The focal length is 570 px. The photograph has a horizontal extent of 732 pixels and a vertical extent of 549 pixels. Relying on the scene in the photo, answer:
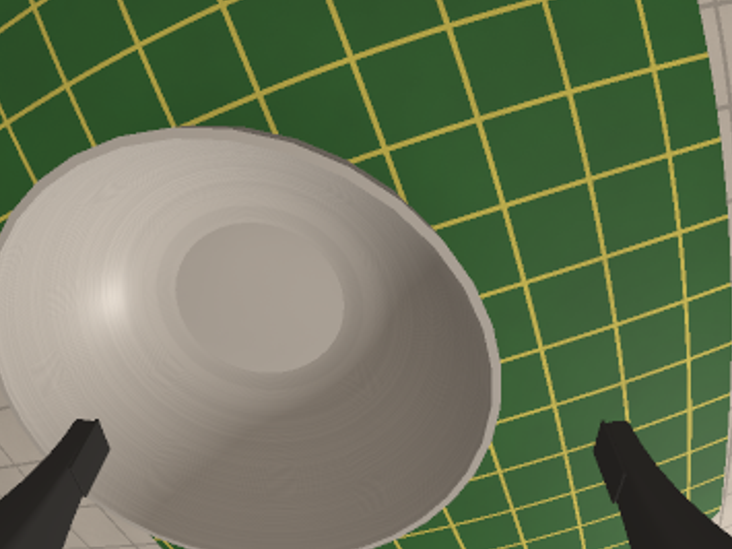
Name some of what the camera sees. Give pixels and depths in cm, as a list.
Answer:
- bowl (244, 343): 25.0 cm

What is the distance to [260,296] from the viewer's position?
0.238 metres

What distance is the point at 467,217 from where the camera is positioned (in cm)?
22.3

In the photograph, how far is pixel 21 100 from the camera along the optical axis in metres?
0.204

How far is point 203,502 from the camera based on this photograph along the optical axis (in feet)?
0.777

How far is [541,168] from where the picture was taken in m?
0.212

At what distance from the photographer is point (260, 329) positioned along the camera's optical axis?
246 millimetres

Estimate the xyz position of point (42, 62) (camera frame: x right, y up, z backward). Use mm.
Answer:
(-133, 85, -197)

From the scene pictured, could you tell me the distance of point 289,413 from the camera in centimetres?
25.8

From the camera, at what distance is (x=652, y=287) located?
0.771ft
